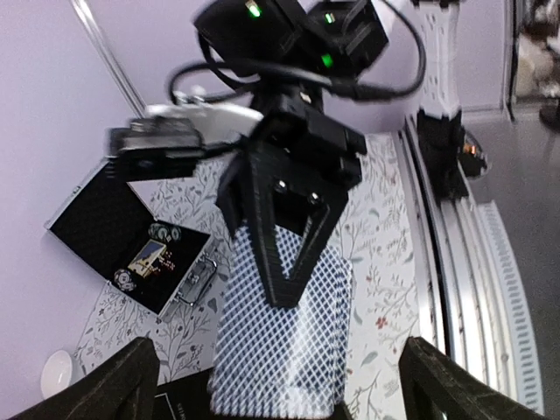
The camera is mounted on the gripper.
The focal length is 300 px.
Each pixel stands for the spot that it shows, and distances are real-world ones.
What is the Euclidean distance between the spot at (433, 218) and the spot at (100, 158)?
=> 78.6cm
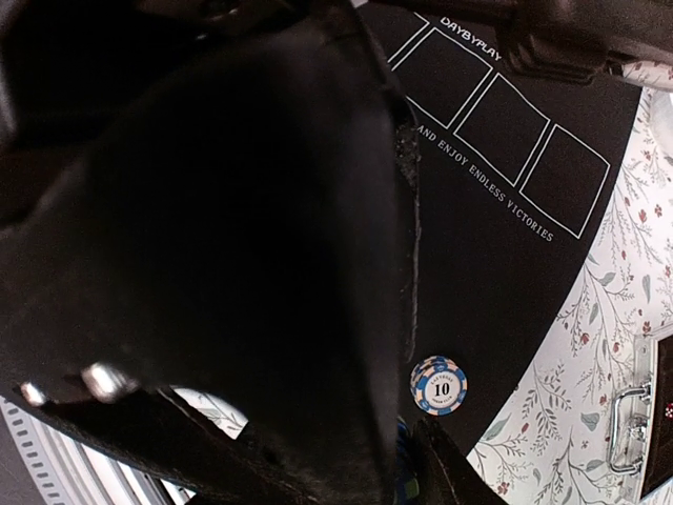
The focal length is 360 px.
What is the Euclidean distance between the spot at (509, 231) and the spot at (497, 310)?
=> 6.6cm
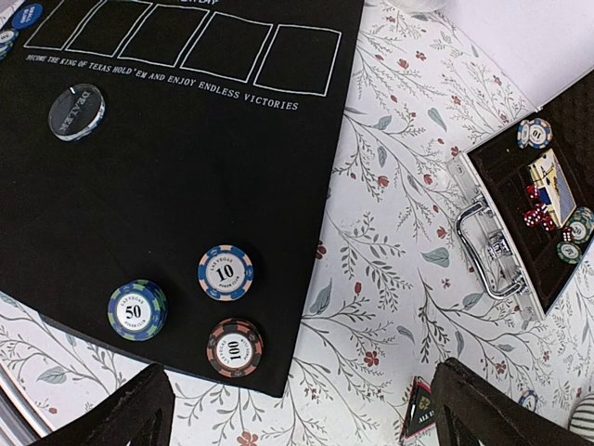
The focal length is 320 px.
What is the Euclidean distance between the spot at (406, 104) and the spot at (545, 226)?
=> 22.7cm
